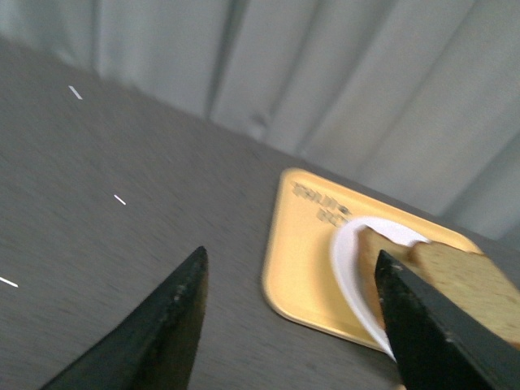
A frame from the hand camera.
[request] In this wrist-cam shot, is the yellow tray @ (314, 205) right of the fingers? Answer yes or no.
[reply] yes
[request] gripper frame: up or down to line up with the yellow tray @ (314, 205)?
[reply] down
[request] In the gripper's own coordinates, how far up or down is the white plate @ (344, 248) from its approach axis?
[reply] down: 15.8 centimeters
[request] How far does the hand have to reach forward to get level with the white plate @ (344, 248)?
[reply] 20.4 centimeters
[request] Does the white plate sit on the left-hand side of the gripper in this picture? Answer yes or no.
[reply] no
